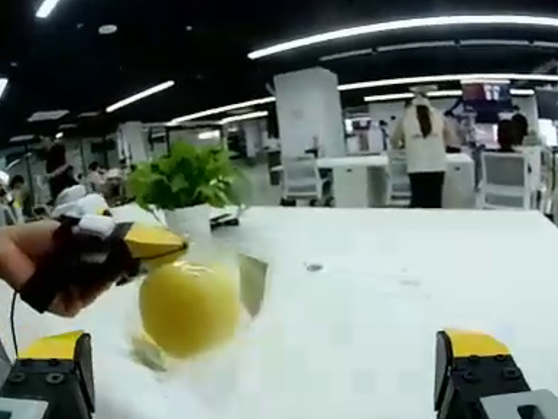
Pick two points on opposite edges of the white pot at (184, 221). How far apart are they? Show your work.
Physical span ~ 13.4 cm
Opposite edges: (166, 225), (209, 222)
Span in the image = sqrt((209 - 166)**2 + (225 - 222)**2) = 43 px
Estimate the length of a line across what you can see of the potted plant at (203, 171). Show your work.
Physical span ~ 27.0 cm
Opposite edges: (163, 210), (225, 150)
Span in the image = sqrt((225 - 163)**2 + (210 - 150)**2) = 86 px
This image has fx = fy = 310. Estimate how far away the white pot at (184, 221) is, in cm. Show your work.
Distance from the camera = focal length * physical span / span in the image = 310 * 13.4 / 43 = 96.6 cm
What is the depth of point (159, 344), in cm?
21.4
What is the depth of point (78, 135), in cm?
496.9
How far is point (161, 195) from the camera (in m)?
0.89
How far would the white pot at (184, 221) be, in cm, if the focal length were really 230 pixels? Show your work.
Distance from the camera = focal length * physical span / span in the image = 230 * 13.4 / 43 = 71.7 cm
